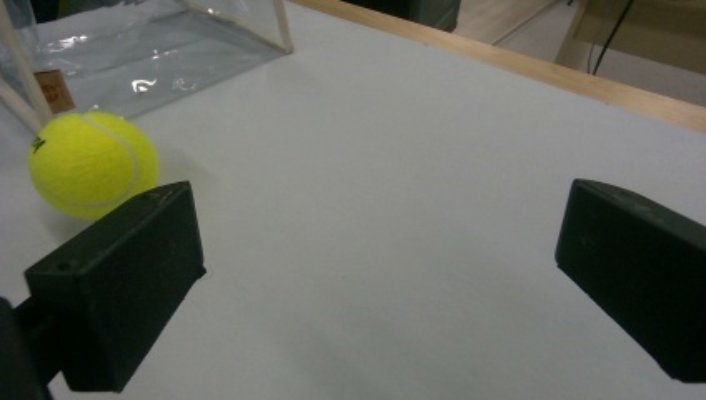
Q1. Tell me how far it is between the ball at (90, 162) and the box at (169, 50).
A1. The 3D distance between the ball at (90, 162) and the box at (169, 50) comes to 273 mm.

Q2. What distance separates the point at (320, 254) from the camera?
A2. Looking through the camera, the point at (320, 254) is about 222 mm away.

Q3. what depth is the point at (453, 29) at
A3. The camera sees the point at (453, 29) at a depth of 2103 mm.

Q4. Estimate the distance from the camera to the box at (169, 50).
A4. The box at (169, 50) sits 415 mm from the camera.

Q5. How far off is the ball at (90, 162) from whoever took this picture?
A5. The distance from the camera to the ball at (90, 162) is 198 mm.

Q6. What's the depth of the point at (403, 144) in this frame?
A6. The point at (403, 144) has a depth from the camera of 298 mm.

